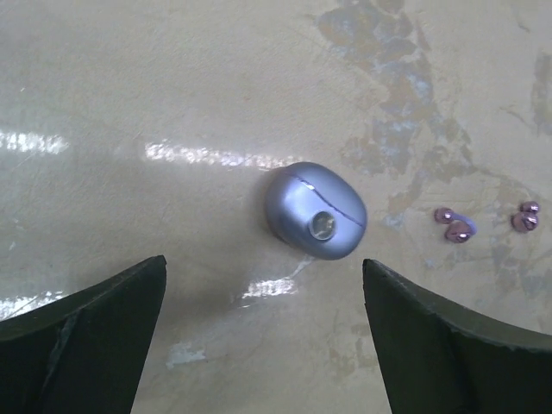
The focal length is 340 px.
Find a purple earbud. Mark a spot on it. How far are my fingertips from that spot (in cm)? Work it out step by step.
Where the fingertips would meet: at (262, 265), depth ≈ 14.8 cm
Purple earbud: at (462, 228), depth ≈ 24.8 cm
Ahead = object depth − fingertip depth = 24.8 − 14.8 = 10.0 cm
Right of the fingertips ≈ 14.3 cm
Down from the fingertips ≈ -1.0 cm
Distance = √(ahead² + right² + down²) = √(10.0² + 14.3² + (-1.0)²) = 17.5 cm
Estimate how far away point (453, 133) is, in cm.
26.2
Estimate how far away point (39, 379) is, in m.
0.069
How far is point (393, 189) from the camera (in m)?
0.238
